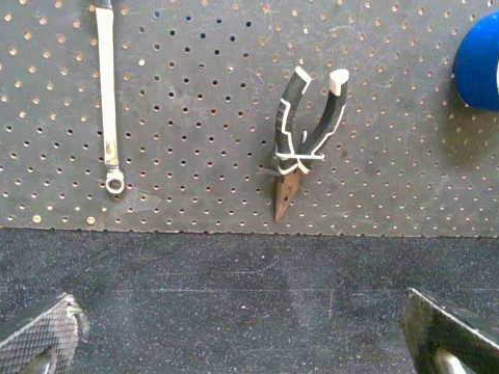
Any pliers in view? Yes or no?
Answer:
Yes
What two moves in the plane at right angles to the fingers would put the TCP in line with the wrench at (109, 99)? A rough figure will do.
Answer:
Roughly 13 cm to the left and 1 cm up.
